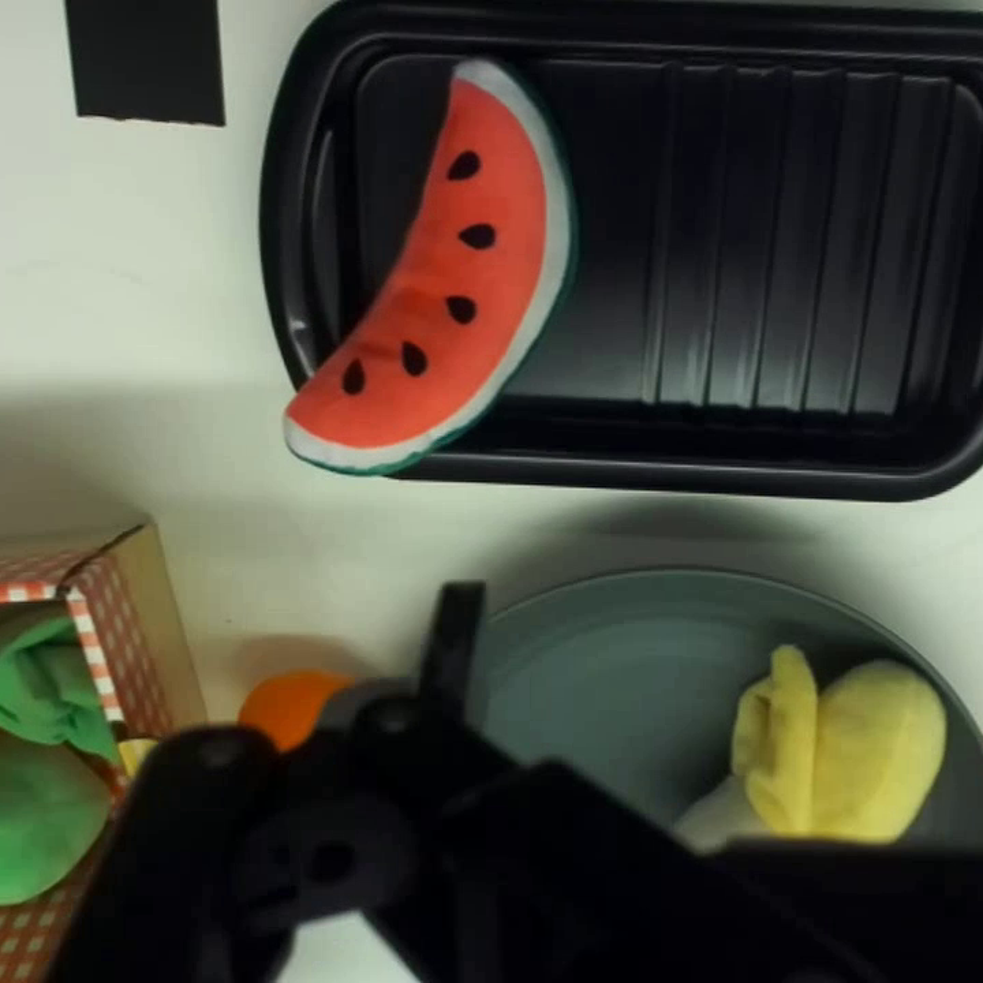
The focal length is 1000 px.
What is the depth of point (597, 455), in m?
0.346
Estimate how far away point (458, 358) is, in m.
0.302
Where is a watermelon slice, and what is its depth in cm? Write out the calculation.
Pixel: (426, 359)
Edges: (363, 473), (542, 114)
Size in the image = √((542 - 363)² + (473 - 114)²) = 401 px
Actual size ≈ 12.1 cm
Depth = focal length × actual size / size in the image = 1000 × 12.1 / 401 = 30.2 cm
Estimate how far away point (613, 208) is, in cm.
33.5
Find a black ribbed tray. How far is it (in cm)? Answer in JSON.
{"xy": [798, 339], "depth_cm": 34.9}
